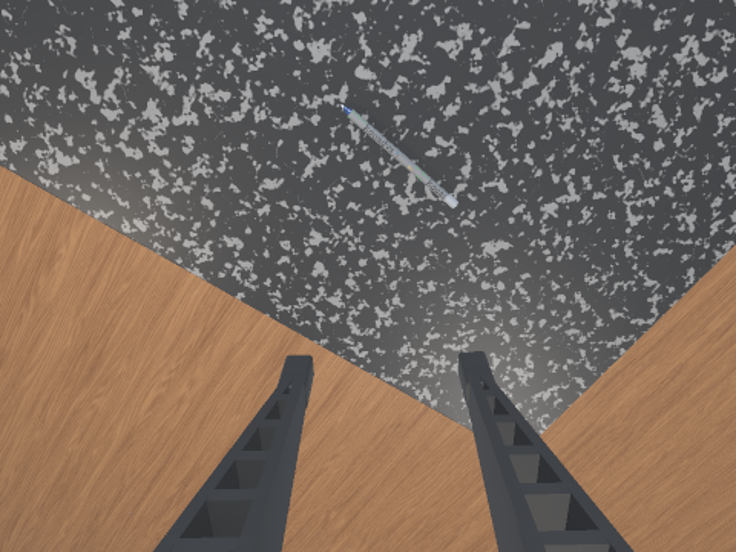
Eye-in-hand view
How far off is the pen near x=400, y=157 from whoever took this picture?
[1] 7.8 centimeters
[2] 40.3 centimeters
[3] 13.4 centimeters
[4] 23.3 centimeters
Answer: 2
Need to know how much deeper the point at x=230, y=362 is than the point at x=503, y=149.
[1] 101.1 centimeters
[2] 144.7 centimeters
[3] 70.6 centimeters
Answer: 1
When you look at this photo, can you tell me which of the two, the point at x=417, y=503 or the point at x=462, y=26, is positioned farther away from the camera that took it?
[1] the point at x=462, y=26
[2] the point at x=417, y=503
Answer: 2
